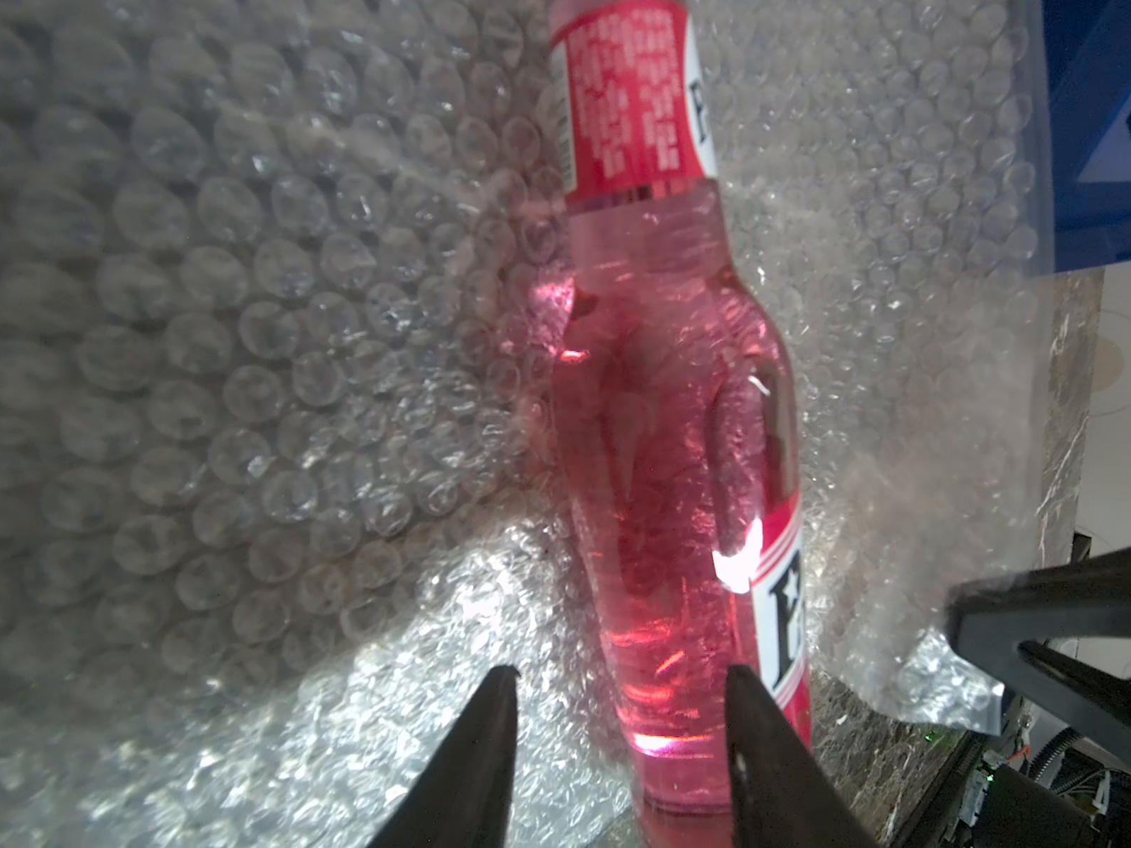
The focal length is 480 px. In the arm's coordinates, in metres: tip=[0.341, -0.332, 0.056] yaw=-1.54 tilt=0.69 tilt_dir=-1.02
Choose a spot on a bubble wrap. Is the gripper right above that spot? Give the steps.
Bubble wrap: pixel (259, 540)
Going straight down, the gripper lands at: (531, 604)
Gap right in the image ≈ -0.056 m
Gap up in the image ≈ 0.030 m
Image right, in the arm's axes = (cos(yaw), sin(yaw)) = (cos(-1.54), sin(-1.54)) = (0.031, -1.000)
Image up, in the arm's axes = (-sin(yaw), cos(yaw)) = (1.000, 0.031)
Move = gap right · image right + gap up · image up = -0.056 · (0.031, -1.000) + 0.030 · (1.000, 0.031) = (0.028, 0.057) m
Target = tip + move = (0.341, -0.332) + (0.028, 0.057) = (0.369, -0.275) m
Distance to move = √(0.028² + 0.057²) = 0.064 m
Lined up (within 0.02 m)? 0.064 ≥ 0.02, so no
